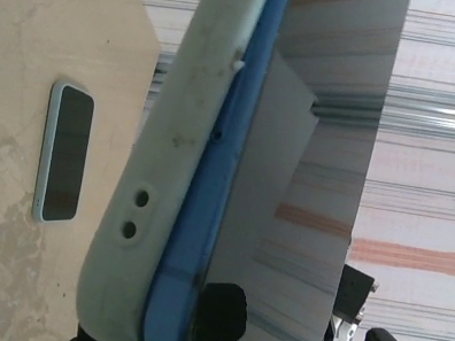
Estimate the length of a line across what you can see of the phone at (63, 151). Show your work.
Real span ≈ 15.1 cm
Endpoints: (53, 221), (74, 84)
Span in pixels = √((74 - 53)² + (221 - 84)²) = 139 px
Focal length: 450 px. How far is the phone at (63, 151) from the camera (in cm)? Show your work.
Depth = focal length × real span / span in pixels = 450 × 15.1 / 139 = 48.9 cm
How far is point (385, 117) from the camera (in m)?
0.774
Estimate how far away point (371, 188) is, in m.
0.747
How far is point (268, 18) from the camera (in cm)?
6.8
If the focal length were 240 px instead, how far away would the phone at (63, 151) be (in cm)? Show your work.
Depth = focal length × real span / span in pixels = 240 × 15.1 / 139 = 26.1 cm
